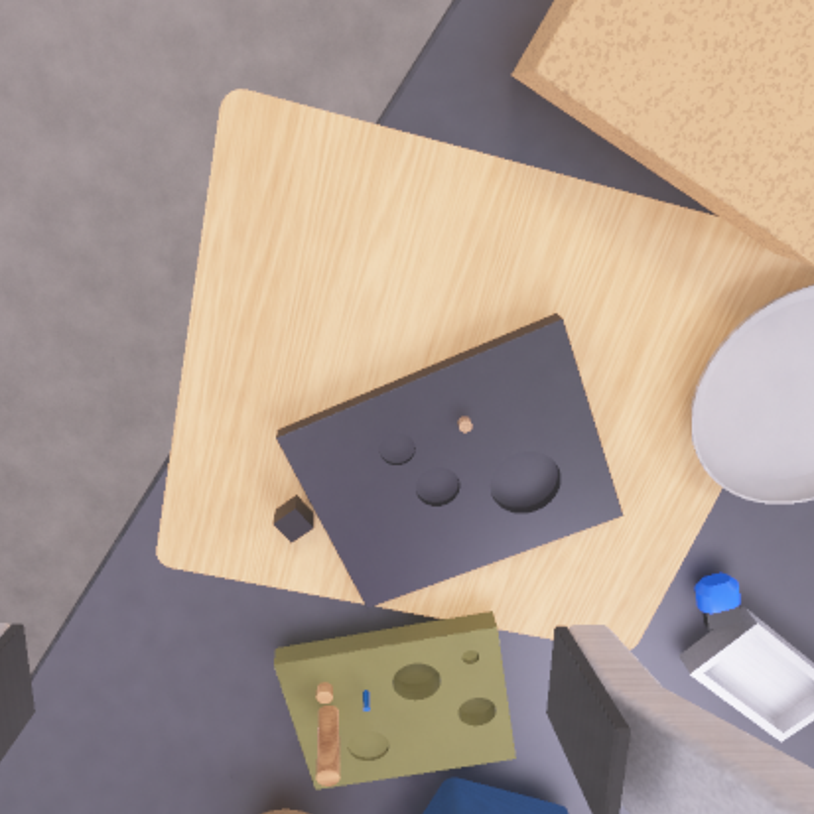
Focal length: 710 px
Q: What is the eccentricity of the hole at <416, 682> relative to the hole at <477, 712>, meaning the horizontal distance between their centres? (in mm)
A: 55 mm
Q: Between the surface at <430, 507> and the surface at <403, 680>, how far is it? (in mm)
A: 157 mm
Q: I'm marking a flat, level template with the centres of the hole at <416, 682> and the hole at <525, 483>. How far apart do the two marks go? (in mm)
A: 170 mm
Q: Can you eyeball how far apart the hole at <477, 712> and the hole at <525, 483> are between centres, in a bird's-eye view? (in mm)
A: 189 mm
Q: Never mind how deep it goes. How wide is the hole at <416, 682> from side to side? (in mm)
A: 35 mm
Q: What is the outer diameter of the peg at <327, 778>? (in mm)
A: 16 mm
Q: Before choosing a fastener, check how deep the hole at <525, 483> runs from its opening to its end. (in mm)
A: 8 mm
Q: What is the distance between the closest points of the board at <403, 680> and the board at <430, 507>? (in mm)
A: 31 mm
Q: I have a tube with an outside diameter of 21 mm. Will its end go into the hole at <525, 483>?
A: yes
